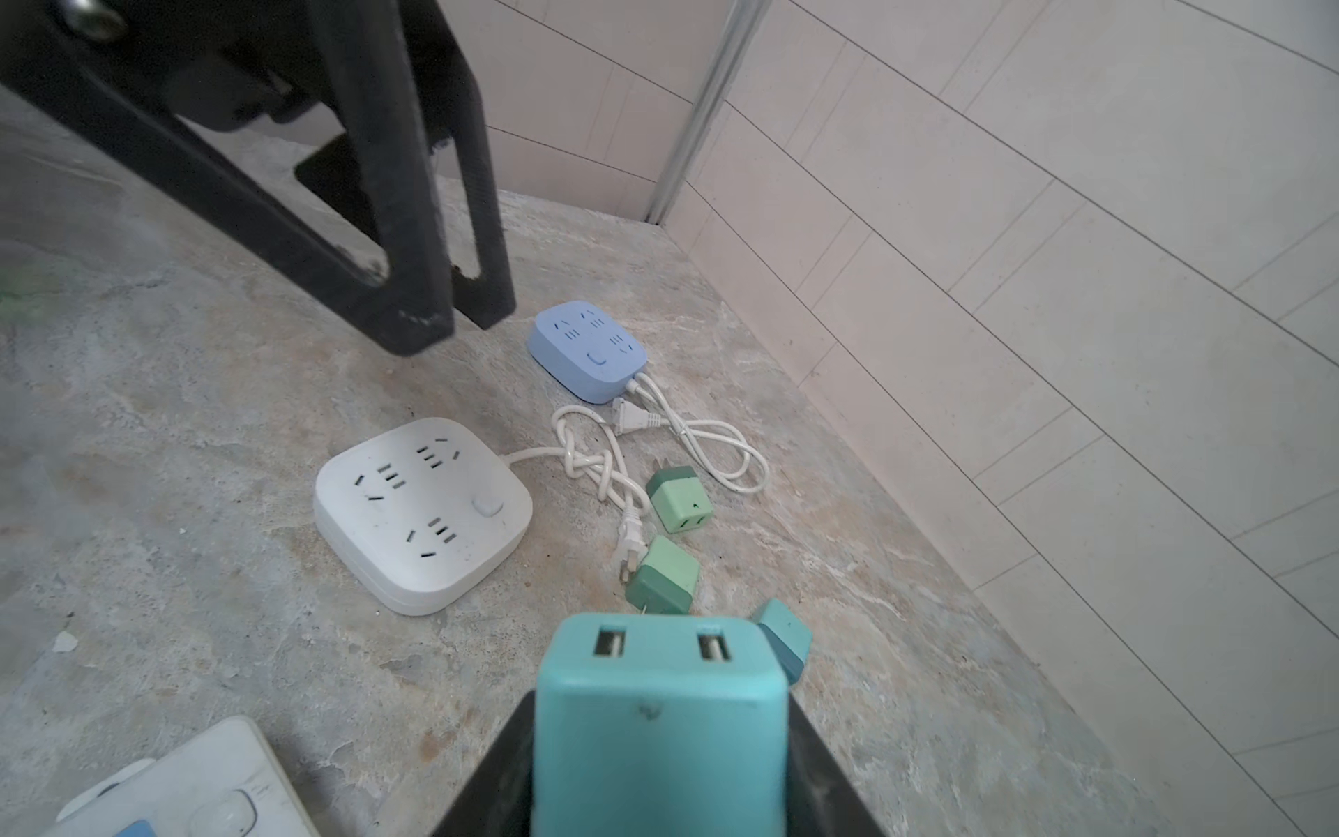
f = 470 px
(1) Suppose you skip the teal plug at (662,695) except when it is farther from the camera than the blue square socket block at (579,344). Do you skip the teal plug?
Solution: Yes
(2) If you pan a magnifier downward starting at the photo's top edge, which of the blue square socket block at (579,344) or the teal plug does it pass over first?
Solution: The blue square socket block
